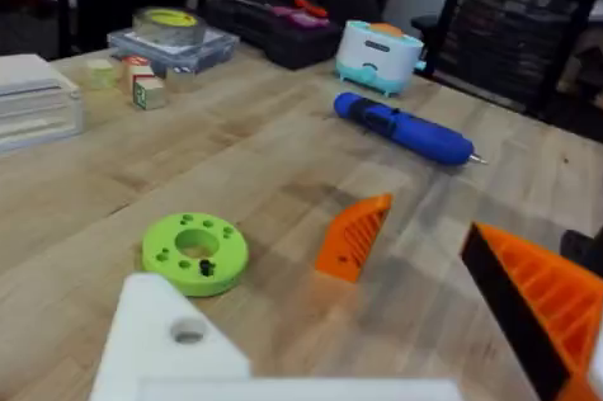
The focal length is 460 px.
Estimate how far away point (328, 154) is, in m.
0.600
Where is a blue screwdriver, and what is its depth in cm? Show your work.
Position in the image: (404, 127)
Edge pixels: (401, 145), (413, 116)
Span in pixels = √((413 - 401)² + (145 - 116)²) = 31 px
Physical span ≈ 4.3 cm
Distance from the camera = focal length × physical span / span in pixels = 460 × 4.3 / 31 = 63.8 cm
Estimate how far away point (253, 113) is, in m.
0.656
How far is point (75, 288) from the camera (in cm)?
35.2
